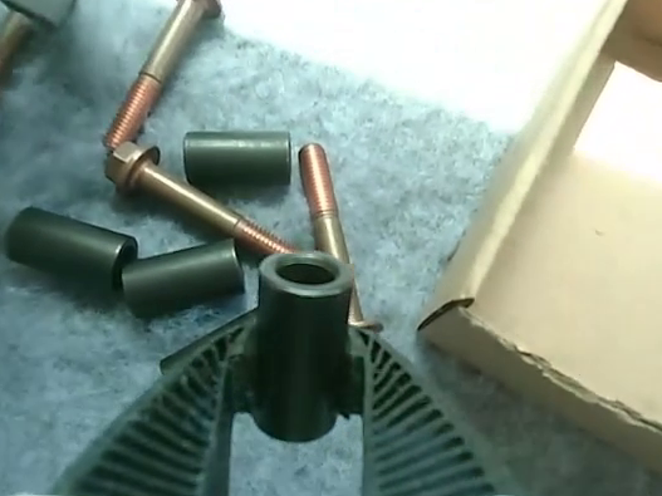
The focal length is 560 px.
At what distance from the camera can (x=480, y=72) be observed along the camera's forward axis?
215 mm

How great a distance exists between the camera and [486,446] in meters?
0.089

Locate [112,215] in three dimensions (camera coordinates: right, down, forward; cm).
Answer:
(-7.3, -1.1, 18.8)

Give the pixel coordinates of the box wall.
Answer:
(567, 372)

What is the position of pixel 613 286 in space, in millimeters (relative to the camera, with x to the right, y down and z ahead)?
(94, 13, 191)

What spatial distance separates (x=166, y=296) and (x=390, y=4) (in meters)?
0.143

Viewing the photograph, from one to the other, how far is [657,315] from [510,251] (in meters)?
0.052

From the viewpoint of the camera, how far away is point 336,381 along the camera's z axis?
118 mm

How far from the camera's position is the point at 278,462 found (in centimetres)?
16.8

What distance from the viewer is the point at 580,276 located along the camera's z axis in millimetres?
191

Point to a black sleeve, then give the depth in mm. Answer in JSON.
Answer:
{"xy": [303, 322], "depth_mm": 110}

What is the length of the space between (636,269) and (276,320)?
0.141 m

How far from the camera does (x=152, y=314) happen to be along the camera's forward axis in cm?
17.4

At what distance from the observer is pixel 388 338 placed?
0.594ft

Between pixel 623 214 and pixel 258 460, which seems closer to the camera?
pixel 258 460

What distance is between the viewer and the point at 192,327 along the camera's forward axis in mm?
178

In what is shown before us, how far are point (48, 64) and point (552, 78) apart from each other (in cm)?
18.5

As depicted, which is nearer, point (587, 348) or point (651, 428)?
point (651, 428)
